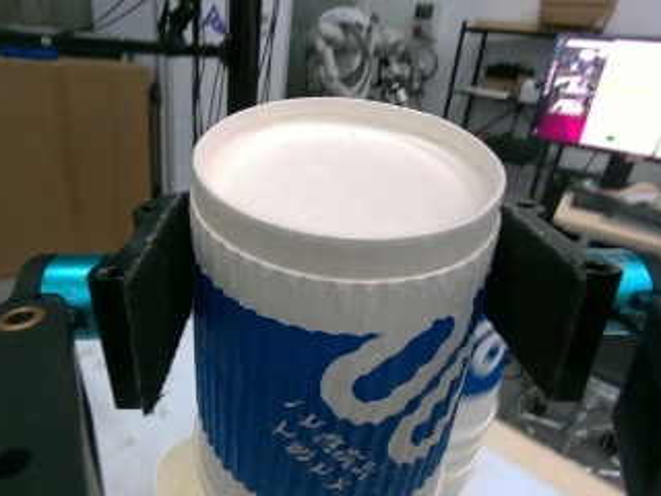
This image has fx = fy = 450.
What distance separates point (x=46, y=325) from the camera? That's 6.3 cm.
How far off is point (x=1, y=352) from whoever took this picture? Looks like 5.8 cm.
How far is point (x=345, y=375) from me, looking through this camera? It's roughly 8.0 cm from the lens.
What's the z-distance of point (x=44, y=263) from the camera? Close to 8.2 cm.
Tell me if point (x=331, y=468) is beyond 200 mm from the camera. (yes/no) no
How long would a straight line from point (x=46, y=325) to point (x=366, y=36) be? About 329.3 cm.
